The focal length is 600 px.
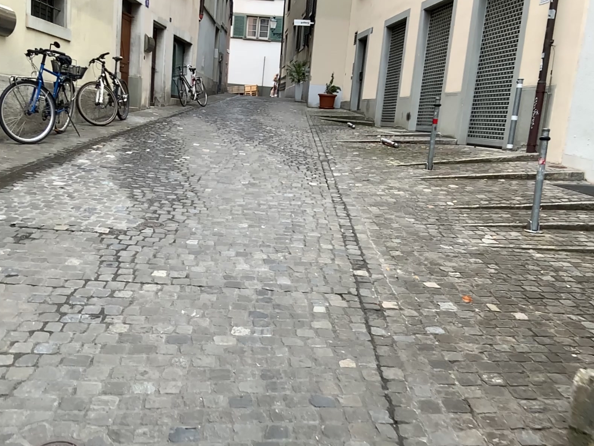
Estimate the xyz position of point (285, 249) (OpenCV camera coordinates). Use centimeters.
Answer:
(-8, 18, 404)

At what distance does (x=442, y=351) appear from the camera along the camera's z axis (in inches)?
111

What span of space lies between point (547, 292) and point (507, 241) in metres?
1.07

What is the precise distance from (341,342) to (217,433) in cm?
89

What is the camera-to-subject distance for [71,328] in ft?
8.85

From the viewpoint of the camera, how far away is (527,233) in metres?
5.07

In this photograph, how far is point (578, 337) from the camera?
3113 mm

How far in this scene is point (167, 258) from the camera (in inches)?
144

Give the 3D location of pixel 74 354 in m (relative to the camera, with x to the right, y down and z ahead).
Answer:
(-0.94, 0.55, 2.49)

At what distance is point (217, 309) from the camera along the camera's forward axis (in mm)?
3039

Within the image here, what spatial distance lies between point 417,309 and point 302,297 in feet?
2.06

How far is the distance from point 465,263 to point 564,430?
2170 mm

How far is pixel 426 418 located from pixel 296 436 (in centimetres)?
52

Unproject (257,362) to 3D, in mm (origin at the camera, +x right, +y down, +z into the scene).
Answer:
(-170, 598, 2558)

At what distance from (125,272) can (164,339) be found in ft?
2.80

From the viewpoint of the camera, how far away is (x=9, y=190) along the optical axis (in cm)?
480

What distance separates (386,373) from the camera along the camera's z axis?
256 centimetres

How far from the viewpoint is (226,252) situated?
3867 mm
